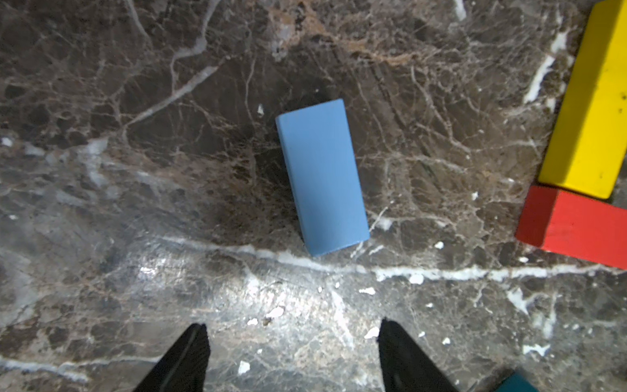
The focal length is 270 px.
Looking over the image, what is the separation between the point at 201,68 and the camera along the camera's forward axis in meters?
0.113

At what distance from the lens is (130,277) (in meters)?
0.121

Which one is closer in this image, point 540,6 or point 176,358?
point 176,358

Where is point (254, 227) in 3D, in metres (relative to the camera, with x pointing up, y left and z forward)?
(-0.014, 0.029, 0.130)

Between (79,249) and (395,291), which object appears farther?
(395,291)

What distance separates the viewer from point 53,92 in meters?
0.101

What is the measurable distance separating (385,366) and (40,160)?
0.154 m

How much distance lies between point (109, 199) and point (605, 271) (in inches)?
10.85

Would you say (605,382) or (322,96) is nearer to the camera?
(322,96)

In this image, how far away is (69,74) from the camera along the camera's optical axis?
0.101 m

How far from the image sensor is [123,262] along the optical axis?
0.119 m

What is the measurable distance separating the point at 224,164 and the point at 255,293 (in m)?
0.061

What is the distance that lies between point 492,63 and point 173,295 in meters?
0.191

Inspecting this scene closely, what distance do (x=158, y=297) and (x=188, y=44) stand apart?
108 millimetres

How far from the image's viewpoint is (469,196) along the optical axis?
6.05 inches

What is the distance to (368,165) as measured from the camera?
13.8 cm

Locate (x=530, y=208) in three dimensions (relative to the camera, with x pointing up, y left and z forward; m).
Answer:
(-0.006, -0.116, 0.158)

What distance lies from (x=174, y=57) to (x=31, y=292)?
0.377 ft

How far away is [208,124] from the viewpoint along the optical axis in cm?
11.8

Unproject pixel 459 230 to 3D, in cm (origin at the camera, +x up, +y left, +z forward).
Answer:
(-1.7, -7.8, 15.6)

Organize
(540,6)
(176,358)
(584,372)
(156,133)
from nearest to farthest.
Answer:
(176,358) < (156,133) < (540,6) < (584,372)

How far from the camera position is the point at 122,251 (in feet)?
0.387

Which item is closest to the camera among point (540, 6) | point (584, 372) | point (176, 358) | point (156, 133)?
point (176, 358)
